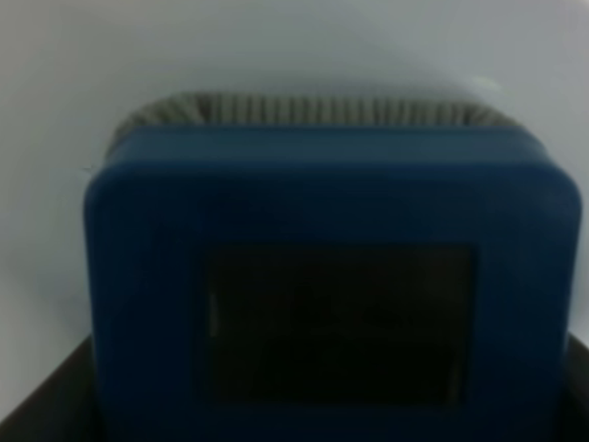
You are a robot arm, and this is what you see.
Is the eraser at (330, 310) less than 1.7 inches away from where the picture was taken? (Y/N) N.
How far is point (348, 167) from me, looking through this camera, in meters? ~0.089 meters.
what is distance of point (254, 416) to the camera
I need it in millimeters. ~98 millimeters.
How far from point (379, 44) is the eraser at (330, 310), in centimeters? ~3.8 centimeters.
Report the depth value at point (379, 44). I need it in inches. ~4.3 inches.
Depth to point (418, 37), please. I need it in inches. ~4.3 inches.
